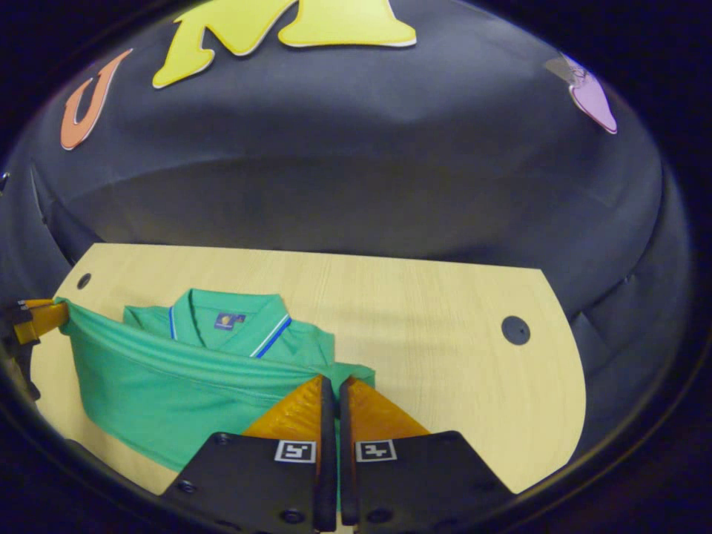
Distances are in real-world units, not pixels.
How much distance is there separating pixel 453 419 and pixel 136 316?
46.2cm

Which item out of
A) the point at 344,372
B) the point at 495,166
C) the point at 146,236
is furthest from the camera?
the point at 146,236

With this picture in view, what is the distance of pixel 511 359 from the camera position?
248mm

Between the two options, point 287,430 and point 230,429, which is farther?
point 230,429

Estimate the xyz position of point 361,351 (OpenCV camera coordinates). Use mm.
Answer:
(8, 110, 260)

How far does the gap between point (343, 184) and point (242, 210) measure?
158 mm

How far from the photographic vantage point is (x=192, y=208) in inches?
12.09

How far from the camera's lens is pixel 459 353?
0.261 m

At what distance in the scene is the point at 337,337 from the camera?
27.2 cm

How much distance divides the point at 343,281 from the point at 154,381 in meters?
0.303

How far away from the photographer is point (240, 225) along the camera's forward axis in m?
0.340

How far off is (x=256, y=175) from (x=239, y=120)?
0.296 feet

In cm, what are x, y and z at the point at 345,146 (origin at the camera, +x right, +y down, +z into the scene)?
(-0.8, -15.7, 24.1)

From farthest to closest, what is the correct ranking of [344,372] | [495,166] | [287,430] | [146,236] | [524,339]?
1. [146,236]
2. [524,339]
3. [495,166]
4. [344,372]
5. [287,430]

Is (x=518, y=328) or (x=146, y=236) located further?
(x=146, y=236)

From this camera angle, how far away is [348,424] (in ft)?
0.266

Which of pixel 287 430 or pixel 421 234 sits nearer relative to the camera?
pixel 287 430

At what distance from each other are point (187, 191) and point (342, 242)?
0.266 metres

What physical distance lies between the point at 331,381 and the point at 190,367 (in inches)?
6.36

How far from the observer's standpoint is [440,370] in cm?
24.3

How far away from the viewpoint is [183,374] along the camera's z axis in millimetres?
174

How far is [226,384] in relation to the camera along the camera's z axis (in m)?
0.180

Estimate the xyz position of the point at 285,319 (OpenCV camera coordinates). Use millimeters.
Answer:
(-86, 74, 279)
